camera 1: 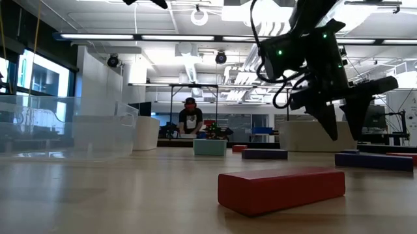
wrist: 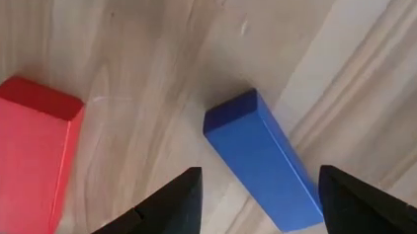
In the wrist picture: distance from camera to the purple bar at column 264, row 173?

It's 13.2 cm away.

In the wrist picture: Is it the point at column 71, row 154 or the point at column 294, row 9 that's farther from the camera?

That's the point at column 71, row 154.

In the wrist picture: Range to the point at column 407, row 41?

The depth is 11.3 cm.

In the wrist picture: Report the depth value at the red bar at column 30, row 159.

It's 14.0 cm away.

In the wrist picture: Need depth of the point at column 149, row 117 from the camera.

14.3 cm or so.

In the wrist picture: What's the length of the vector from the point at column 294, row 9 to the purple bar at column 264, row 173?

6.5 cm or so.

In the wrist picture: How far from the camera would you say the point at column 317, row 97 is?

13.0 cm.

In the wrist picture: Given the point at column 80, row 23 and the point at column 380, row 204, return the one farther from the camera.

The point at column 80, row 23 is the more distant one.

